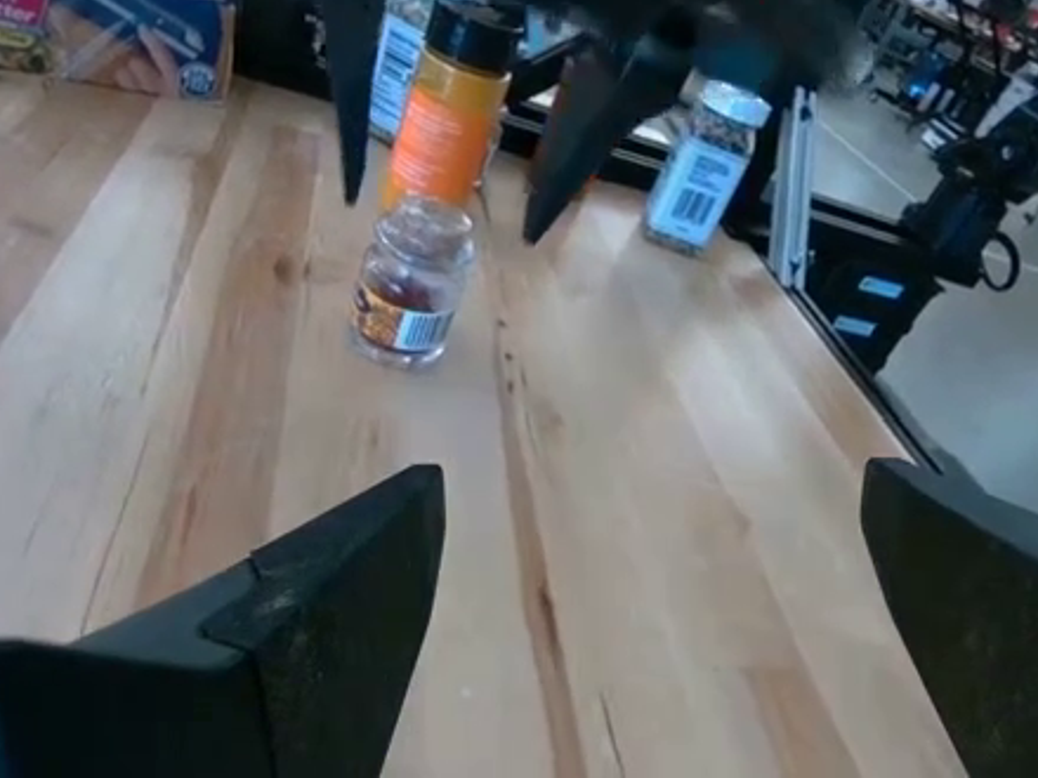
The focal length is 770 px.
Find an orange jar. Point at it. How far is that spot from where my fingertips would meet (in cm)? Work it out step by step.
Where the fingertips would meet: pixel (646, 494), depth ≈ 11.0 cm
Orange jar: pixel (458, 90), depth ≈ 37.3 cm
Ahead = object depth - fingertip depth = 37.3 - 11.0 = 26.3 cm
Right of the fingertips ≈ -6.7 cm
Down from the fingertips ≈ -15.1 cm
Straight-line distance = √(ahead² + right² + down²) = √(26.3² + (-6.7)² + (-15.1)²) = 31.1 cm
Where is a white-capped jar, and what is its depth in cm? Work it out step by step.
Position in the image: (699, 177)
Edge pixels: (671, 151), (736, 184)
Size in pixels = √((736 - 671)² + (184 - 151)²) = 73 px
Actual size ≈ 4.6 cm
Distance = focal length · actual size / size in pixels = 770 · 4.6 / 73 = 48.5 cm
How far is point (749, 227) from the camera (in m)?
0.58
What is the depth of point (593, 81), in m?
0.27
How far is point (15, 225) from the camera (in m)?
0.29
